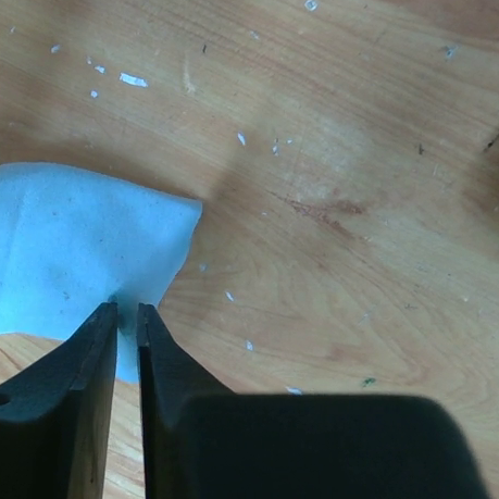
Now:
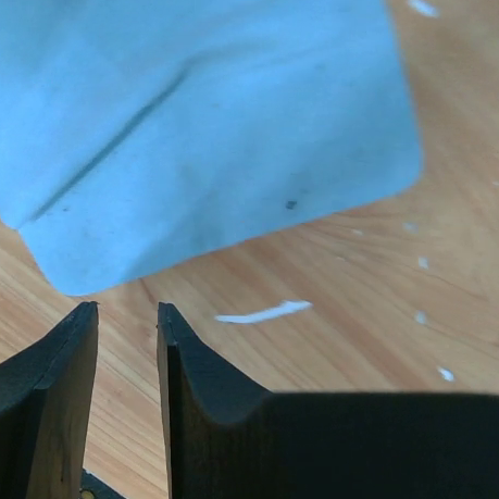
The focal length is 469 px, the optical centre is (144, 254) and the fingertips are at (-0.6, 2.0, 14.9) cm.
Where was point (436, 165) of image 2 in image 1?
[204, 209]
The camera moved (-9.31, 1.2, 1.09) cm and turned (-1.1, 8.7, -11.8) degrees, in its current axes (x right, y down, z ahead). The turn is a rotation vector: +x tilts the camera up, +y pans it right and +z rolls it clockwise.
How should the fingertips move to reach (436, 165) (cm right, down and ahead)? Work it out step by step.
Match in image 1: (204, 209)
Lens distortion: small
Corrected for the turn = (204, 209) rotated by (1.1, -8.7, 11.8) degrees = (142, 206)
Disparity in x = 142 - 436 = -294 px
Pixels from centre = 142 - 144 = -2 px
Depth = (focal length * move right - pixels from centre * move ahead) / disparity = (469 * (-9.31) - (-2) * 1.09) / (-294) = (-4366.39 - (-2.18)) / (-294) = -4364.21 / (-294) = 14.8 cm
Right of the camera = (x - centre x) * depth / focal length = (436 - 144) * 14.8 / 469 = 9.2 cm
Down from the camera = (y - centre y) * depth / focal length = (165 - 254) * 14.8 / 469 = -2.8 cm
Offset = (right, down, depth) - fingertips = (9.2, -2.8, 14.8) - (-0.6, 2.0, 14.9) = (9.8, -4.8, -0.1) cm
Would closing now pinch that exact spot? no
